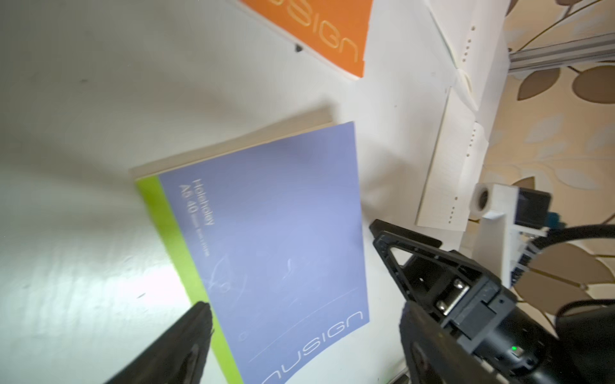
> In the tool frame, where vertically is the purple notebook at <255, 213> compared with the gripper's line of pointing?
Jog 0.3 cm up.
> What translation of the gripper, in its own frame, lands the fingertips on the orange notebook at <330, 24>?
It's 1.8 cm to the right, 12.1 cm up and 13.8 cm forward.
> distance left right from fingers to the purple notebook at <255, 213>?
Maybe 3.8 cm to the left.
